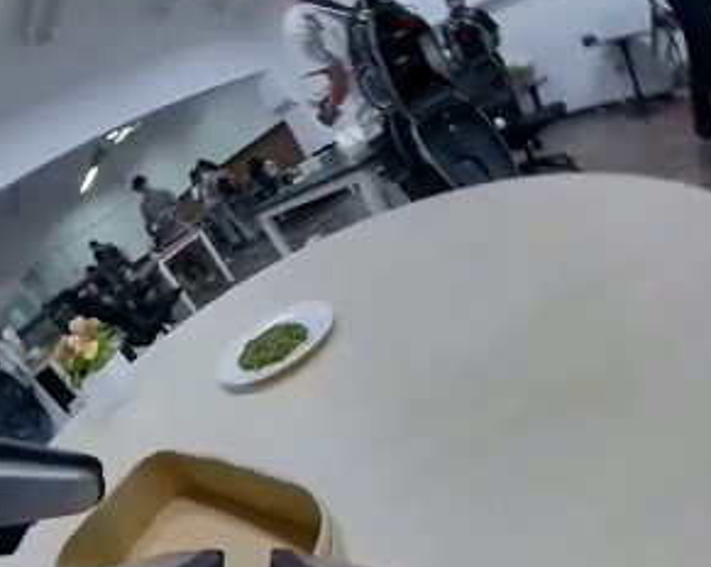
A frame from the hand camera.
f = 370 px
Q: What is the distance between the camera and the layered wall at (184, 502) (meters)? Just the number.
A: 0.19
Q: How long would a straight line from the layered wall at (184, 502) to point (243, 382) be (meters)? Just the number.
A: 0.18
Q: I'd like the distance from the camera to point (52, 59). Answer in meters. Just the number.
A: 2.82
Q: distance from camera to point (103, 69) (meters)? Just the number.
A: 3.30
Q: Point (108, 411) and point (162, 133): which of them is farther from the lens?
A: point (162, 133)
